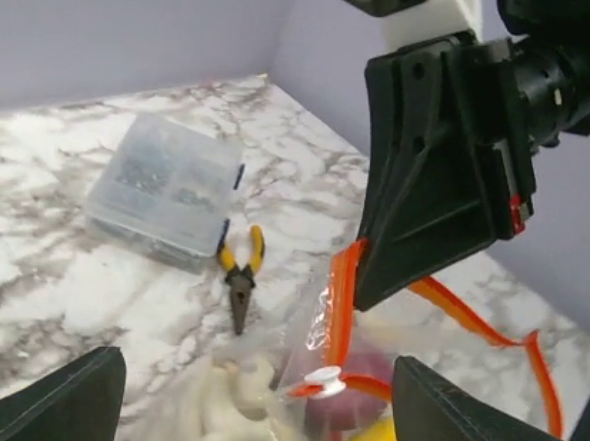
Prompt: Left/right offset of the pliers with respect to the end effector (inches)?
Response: The left/right displacement of the pliers relative to the tool tip is 1.3 in left.

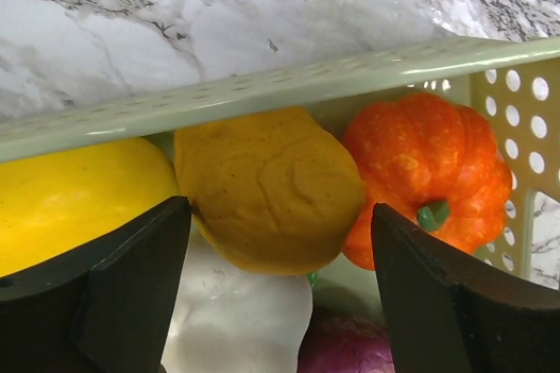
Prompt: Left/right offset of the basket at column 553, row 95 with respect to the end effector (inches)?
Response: The left/right displacement of the basket relative to the tool tip is 3.7 in right.

